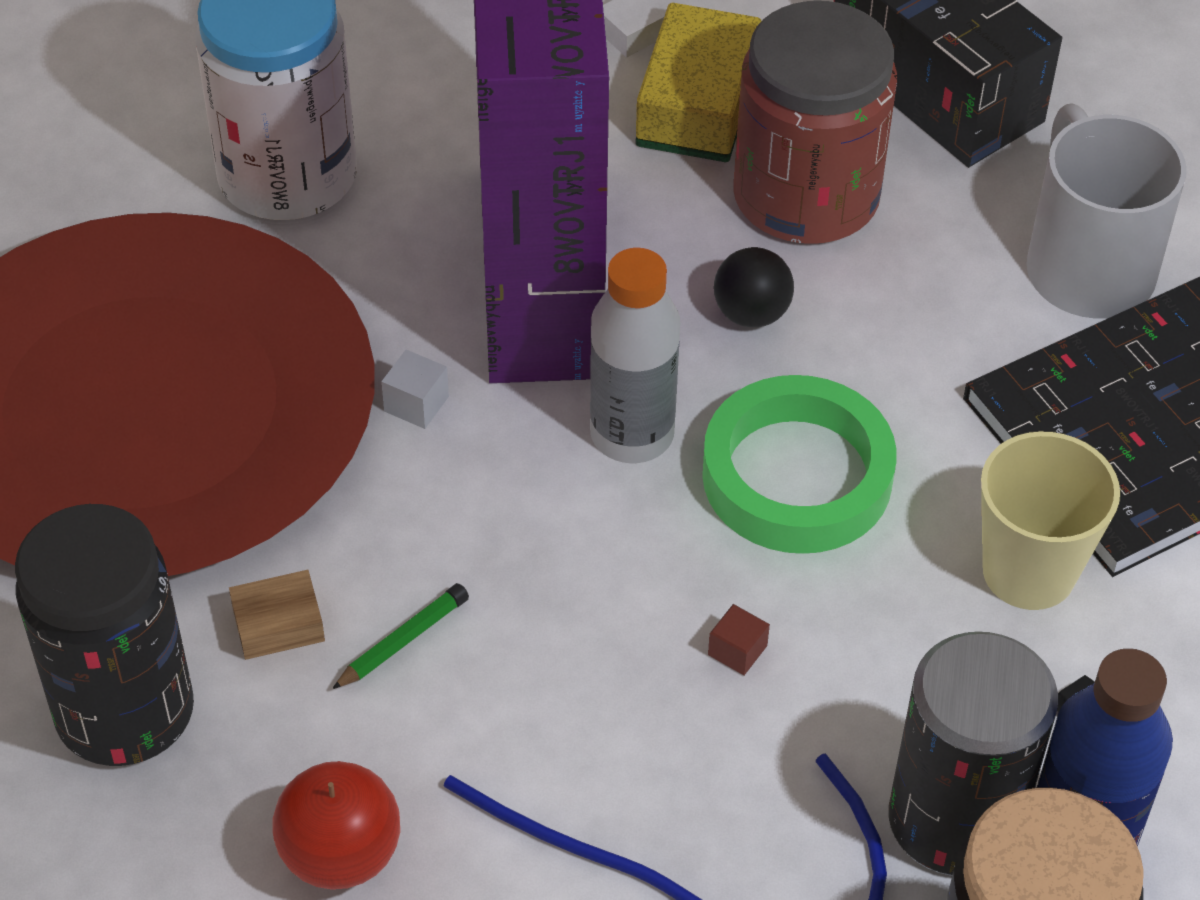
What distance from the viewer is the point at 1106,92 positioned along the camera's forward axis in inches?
61.56

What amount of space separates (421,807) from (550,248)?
0.299m

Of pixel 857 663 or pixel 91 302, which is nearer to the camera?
pixel 857 663

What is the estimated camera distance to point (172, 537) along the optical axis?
1.337 meters

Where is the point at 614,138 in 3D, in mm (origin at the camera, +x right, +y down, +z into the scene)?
(9, -188, 1535)

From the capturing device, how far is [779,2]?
1.611m

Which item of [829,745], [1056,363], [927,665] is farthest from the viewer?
[1056,363]

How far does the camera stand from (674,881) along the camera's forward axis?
1.228 meters

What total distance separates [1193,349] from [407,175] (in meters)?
0.469

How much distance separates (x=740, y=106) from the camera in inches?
56.83

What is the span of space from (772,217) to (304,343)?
0.918 ft

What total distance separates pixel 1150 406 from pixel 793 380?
19.7 cm

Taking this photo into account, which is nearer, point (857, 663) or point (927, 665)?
point (927, 665)

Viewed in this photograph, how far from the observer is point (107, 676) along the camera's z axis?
1195mm

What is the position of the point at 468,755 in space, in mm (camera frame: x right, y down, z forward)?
(-66, 153, 1270)

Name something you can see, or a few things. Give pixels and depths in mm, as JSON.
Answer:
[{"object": "sponge", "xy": [694, 83], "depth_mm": 1509}, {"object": "cup", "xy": [1043, 503], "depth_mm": 1335}]

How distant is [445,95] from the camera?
155.7 centimetres

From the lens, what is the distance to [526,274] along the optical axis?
1.346 meters
